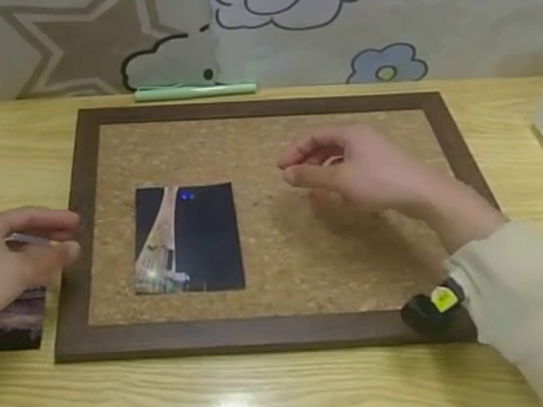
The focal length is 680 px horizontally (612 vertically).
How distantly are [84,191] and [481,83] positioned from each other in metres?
0.48

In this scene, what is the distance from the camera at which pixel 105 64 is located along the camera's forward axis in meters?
0.72

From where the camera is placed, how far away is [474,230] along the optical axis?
0.49 meters

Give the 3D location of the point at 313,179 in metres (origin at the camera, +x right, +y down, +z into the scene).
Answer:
(0.033, -0.023, 0.553)

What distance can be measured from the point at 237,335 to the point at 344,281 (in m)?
0.11

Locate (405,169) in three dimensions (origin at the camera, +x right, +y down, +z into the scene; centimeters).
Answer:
(9.7, -2.9, 51.5)

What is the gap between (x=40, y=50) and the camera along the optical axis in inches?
26.79

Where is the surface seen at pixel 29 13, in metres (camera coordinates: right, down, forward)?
(-0.244, -0.210, 0.637)

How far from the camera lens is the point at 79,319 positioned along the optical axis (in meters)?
0.57

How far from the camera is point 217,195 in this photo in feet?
2.16

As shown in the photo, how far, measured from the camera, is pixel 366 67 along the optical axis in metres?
0.78

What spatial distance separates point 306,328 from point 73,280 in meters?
0.20

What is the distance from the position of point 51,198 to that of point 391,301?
32.2 cm

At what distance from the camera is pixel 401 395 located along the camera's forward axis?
0.56m

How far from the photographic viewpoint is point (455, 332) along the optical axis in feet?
1.75

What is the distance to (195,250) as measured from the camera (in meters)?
0.62

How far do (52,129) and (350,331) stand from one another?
374mm
